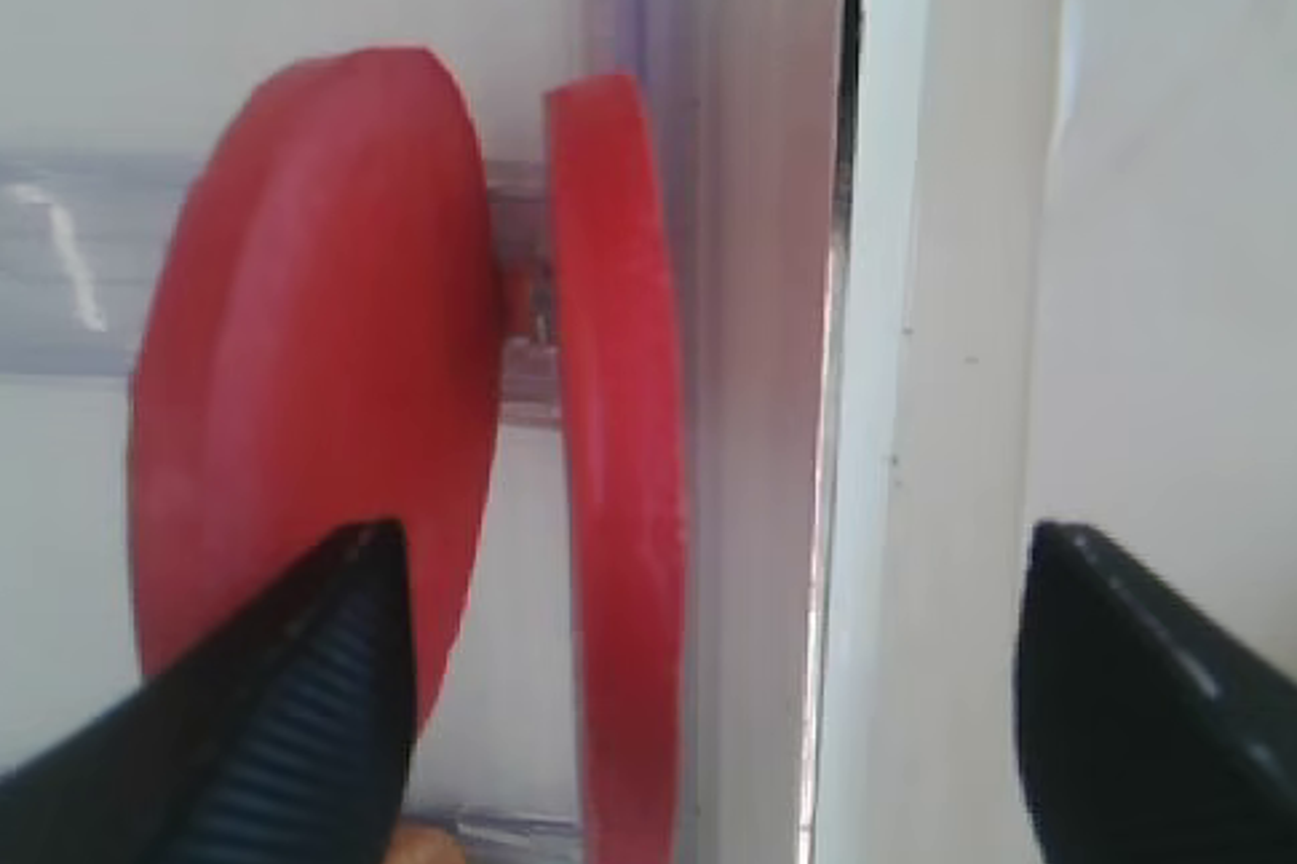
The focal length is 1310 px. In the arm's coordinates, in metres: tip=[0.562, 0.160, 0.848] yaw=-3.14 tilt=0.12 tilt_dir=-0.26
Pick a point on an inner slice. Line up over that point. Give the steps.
Inner slice: pixel (616, 472)
Spot straight below the gripper: (715, 577)
Offset right in the picture: about -0.006 m
Offset up in the picture: about 0.018 m
Picture right, in the arm's axes = (cos(yaw), sin(yaw)) = (cos(-3.14), sin(-3.14)) = (-1.000, -0.002)
Picture up, in the arm's axes = (-sin(yaw), cos(yaw)) = (0.002, -1.000)
Move = offset right * picture right + offset up * picture up = -0.006 * (-1.000, -0.002) + 0.018 * (0.002, -1.000) = (0.006, -0.018) m
New position = tip + move = (0.562, 0.160) + (0.006, -0.018) = (0.568, 0.142) m
Length of the move = sqrt(0.006^2 + (-0.018)^2) = 0.019 m
Lined up before moving (within 0.02 m)? 0.019 < 0.02, so yes
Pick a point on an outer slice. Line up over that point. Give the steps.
Outer slice: pixel (306, 391)
Spot straight below the gripper: (715, 577)
Offset right in the picture: about -0.035 m
Offset up in the picture: about 0.019 m
Picture right, in the arm's axes = (cos(yaw), sin(yaw)) = (cos(-3.14), sin(-3.14)) = (-1.000, -0.002)
Picture up, in the arm's axes = (-sin(yaw), cos(yaw)) = (0.002, -1.000)
Move = offset right * picture right + offset up * picture up = -0.035 * (-1.000, -0.002) + 0.019 * (0.002, -1.000) = (0.035, -0.019) m
New position = tip + move = (0.562, 0.160) + (0.035, -0.019) = (0.597, 0.141) m
Length of the move = sqrt(0.035^2 + (-0.019)^2) = 0.040 m
Lined up before moving (within 0.02 m)? 0.040 >= 0.02, so no
